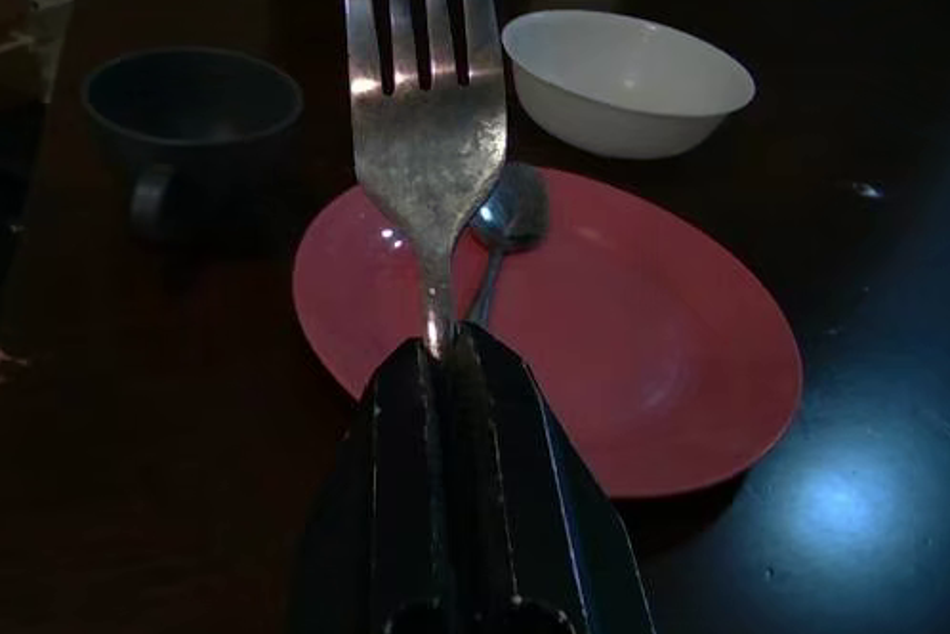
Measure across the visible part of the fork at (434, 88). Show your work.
Real size ≈ 2.4 cm
Endpoints: (349, 94), (504, 84)
Size in pixels = √((504 − 349)² + (94 − 84)²) = 155 px
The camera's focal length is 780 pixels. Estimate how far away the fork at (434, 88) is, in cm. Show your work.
Distance = focal length × real size / size in pixels = 780 × 2.4 / 155 = 12.1 cm
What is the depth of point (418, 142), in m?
0.119
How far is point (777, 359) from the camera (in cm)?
29.9
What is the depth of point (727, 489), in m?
0.272
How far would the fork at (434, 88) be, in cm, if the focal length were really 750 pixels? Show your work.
Distance = focal length × real size / size in pixels = 750 × 2.4 / 155 = 11.6 cm
